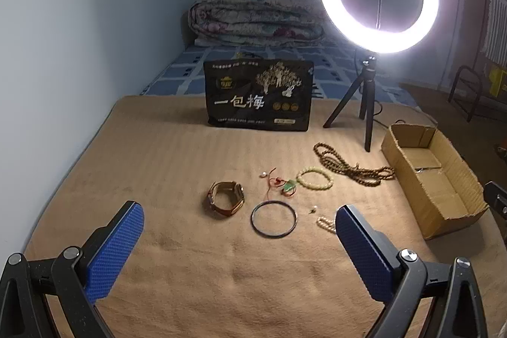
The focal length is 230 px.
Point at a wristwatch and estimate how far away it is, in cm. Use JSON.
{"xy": [233, 187], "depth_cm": 38.7}
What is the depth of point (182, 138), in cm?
50.8
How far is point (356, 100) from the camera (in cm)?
64.2
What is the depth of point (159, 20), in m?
0.820
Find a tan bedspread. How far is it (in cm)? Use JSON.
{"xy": [289, 302], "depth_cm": 23.2}
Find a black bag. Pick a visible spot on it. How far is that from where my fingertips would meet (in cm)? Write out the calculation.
Where the fingertips would meet: pixel (236, 199), depth ~ 13.1 cm
Black bag: pixel (247, 92), depth ~ 50.9 cm
Forward = object depth - fingertip depth = 50.9 - 13.1 = 37.8 cm
Right of the fingertips ~ 2.4 cm
Down from the fingertips ~ -13.8 cm
Straight-line distance = sqrt(forward**2 + right**2 + down**2) = sqrt(37.8**2 + 2.4**2 + (-13.8)**2) = 40.3 cm
